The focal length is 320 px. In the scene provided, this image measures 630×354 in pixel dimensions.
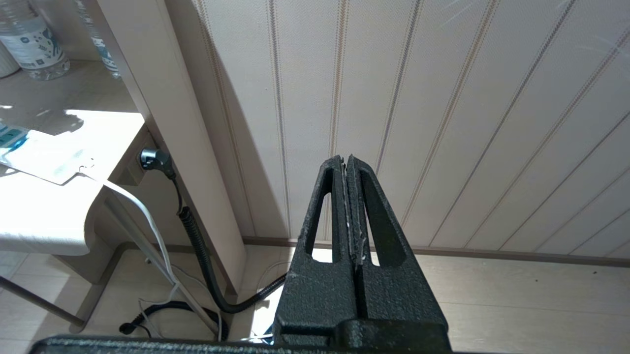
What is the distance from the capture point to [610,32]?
1.599ft

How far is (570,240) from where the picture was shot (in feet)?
3.063

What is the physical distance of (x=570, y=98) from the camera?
57.9 cm

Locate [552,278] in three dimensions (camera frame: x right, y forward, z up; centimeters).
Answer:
(81.4, 106.6, -34.5)

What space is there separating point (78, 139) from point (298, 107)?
399 mm

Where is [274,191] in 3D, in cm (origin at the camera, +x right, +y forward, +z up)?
(-12.3, 94.5, -3.8)

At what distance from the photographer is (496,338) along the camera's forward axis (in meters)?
0.954

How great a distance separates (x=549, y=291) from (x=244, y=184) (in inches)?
41.80

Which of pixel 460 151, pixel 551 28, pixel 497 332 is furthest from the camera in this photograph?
pixel 497 332

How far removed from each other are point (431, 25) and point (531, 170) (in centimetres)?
44.7

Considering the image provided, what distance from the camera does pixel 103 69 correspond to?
0.575 metres

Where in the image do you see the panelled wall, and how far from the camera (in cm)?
(443,98), 61.7 cm

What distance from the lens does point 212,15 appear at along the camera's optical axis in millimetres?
553

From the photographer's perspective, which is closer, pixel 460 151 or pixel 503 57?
pixel 503 57

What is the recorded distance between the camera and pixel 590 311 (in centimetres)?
99.7

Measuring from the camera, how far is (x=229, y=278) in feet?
3.125

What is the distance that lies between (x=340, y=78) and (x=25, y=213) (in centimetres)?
52.5

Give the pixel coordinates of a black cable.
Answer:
(197, 245)
